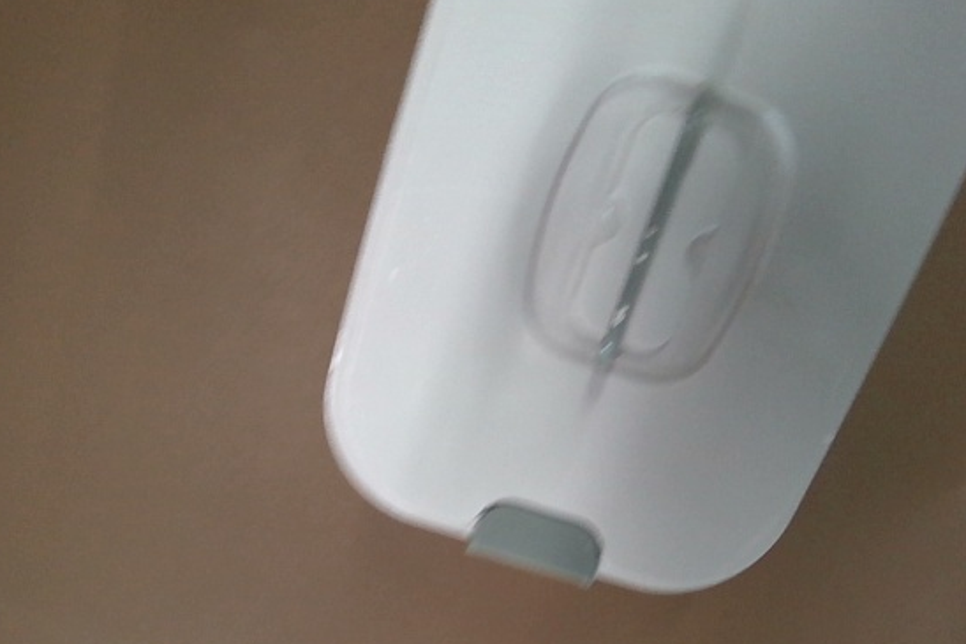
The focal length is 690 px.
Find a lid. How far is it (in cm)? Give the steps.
Pixel: (478, 307)
Endpoints: (382, 168), (896, 315)
Size in the image = √((896 - 382)² + (315 - 168)²) = 535 px
Physical size ≈ 24.1 cm
Depth = focal length · physical size / size in the image = 690 · 24.1 / 535 = 31.1 cm
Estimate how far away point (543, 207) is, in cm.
30.1
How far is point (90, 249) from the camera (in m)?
0.439
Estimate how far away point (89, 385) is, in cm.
46.4
